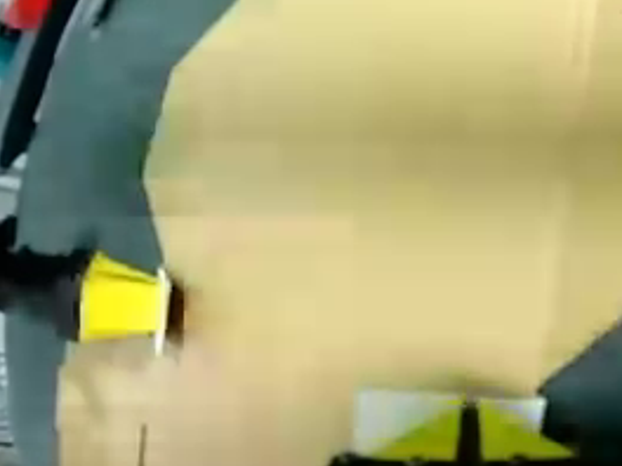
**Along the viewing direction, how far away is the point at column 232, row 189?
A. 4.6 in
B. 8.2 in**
B. 8.2 in

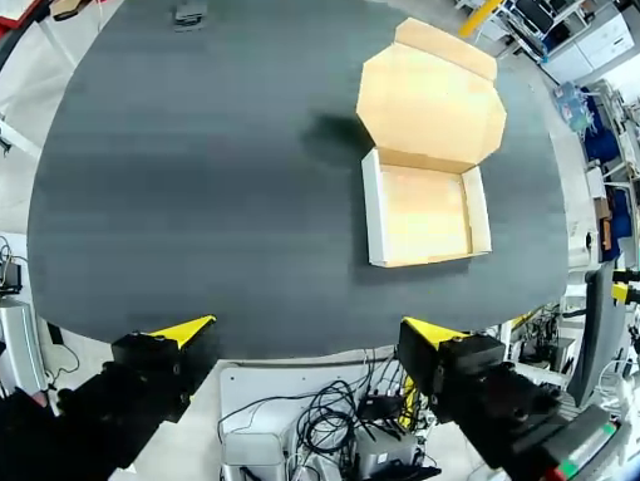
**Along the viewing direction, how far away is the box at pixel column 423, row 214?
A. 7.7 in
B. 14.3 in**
B. 14.3 in

